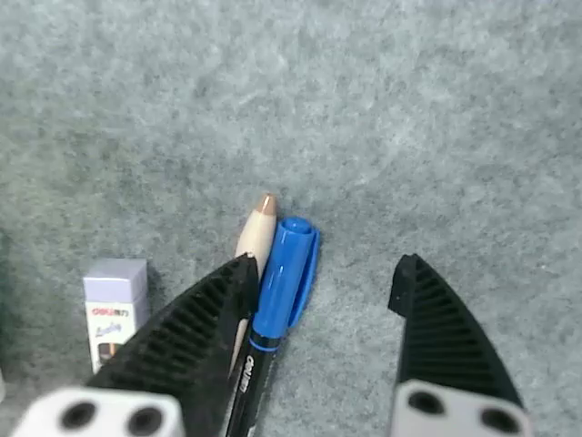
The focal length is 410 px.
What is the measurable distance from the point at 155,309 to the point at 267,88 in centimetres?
8.6

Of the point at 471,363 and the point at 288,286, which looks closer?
the point at 471,363

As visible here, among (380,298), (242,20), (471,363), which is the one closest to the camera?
(471,363)

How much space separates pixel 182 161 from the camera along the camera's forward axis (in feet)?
0.430

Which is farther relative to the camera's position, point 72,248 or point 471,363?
point 72,248

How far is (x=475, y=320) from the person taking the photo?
98 millimetres

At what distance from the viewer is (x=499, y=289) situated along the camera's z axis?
0.456ft

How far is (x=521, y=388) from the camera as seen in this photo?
15.0cm

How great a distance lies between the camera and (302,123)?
126 mm

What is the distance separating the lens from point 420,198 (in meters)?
0.131

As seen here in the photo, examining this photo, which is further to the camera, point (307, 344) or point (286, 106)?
point (307, 344)

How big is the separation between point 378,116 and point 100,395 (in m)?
0.100

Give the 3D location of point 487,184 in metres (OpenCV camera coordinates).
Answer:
(0.063, -0.009, 0.129)

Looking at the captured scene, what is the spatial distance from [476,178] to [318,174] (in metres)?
0.049

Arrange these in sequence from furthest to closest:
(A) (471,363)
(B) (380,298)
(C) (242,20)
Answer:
(B) (380,298) > (C) (242,20) > (A) (471,363)

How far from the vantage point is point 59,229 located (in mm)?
141

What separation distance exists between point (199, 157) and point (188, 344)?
0.198 ft

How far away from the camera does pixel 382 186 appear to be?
0.130 meters

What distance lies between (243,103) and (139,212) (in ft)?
0.164

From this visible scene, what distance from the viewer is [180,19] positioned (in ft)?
0.390

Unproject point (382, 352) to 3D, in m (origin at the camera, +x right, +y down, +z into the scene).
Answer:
(0.035, 0.050, 0.149)

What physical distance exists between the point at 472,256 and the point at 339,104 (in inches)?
2.60

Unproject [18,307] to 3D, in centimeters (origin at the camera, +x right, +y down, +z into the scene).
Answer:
(-9.7, 3.4, 15.1)
